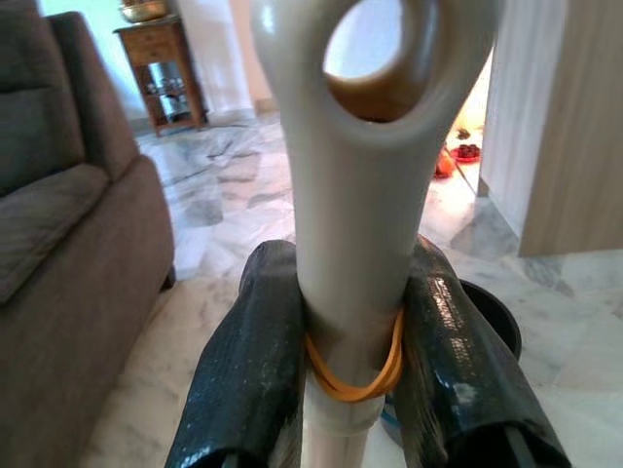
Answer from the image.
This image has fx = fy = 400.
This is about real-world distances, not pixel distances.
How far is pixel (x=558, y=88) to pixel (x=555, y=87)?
0.007 m
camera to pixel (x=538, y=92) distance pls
1.070 m
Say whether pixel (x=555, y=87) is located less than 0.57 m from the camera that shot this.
No
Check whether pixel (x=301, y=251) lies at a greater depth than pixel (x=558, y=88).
No
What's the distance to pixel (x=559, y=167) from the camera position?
1.075 m
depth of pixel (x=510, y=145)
1.280 m
